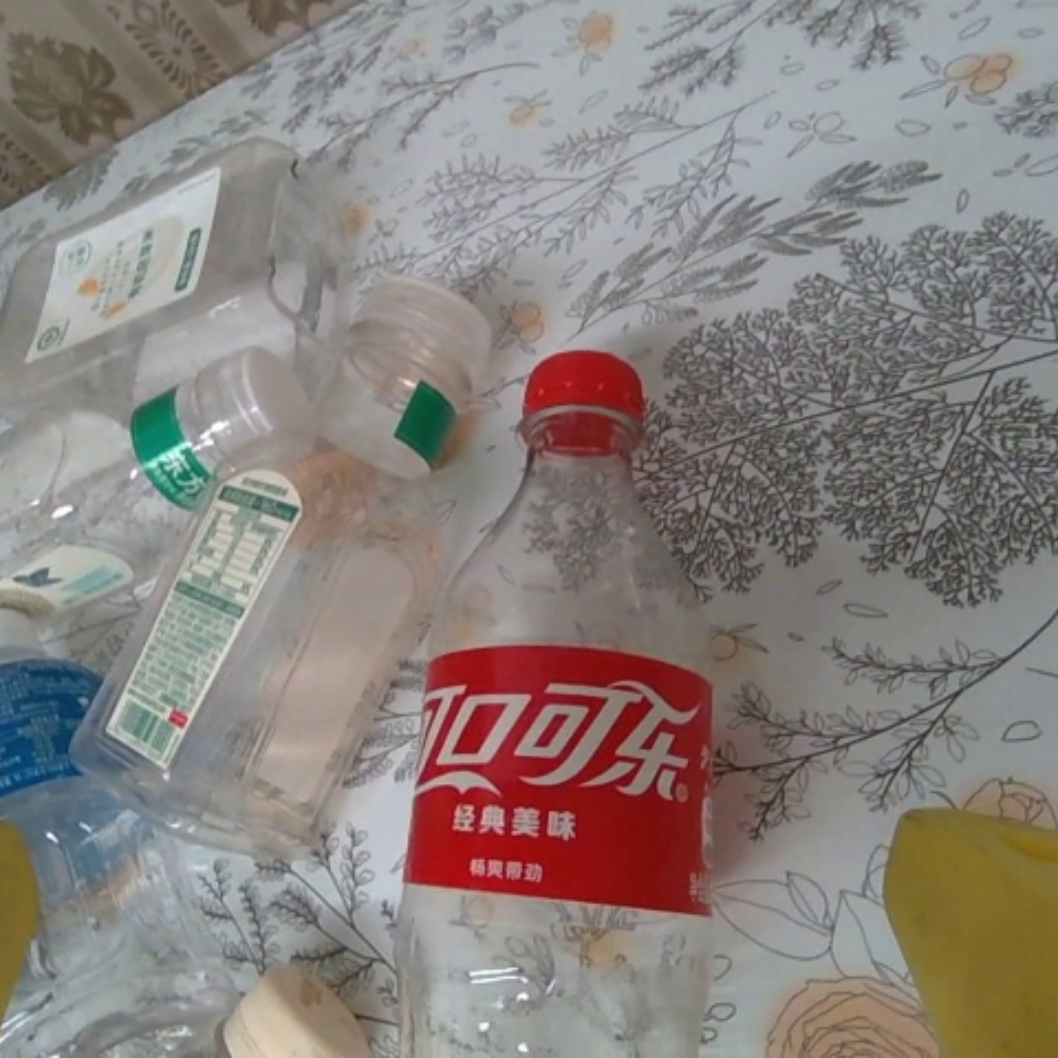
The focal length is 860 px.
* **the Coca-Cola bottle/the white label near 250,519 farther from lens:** white label
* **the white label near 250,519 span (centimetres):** 7.6
